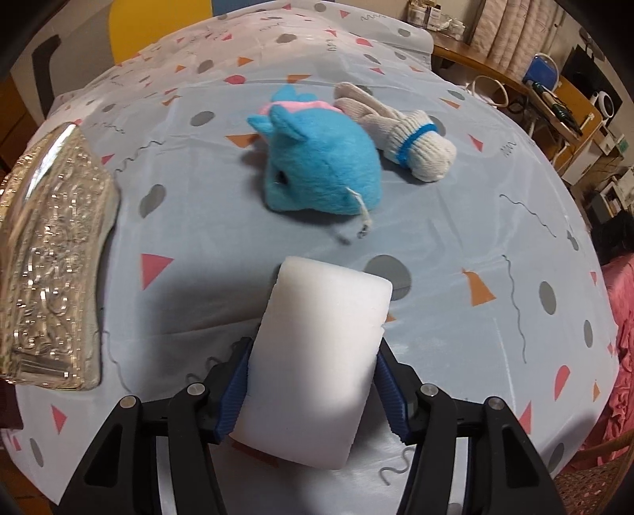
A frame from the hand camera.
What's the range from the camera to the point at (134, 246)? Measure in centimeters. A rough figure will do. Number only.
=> 14
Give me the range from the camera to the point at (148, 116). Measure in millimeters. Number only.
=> 209
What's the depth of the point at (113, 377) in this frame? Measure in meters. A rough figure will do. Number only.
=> 0.11
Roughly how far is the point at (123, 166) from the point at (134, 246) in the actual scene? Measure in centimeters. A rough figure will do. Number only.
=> 12
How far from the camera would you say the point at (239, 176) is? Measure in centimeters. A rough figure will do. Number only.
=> 17
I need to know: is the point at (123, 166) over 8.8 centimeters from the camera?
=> yes
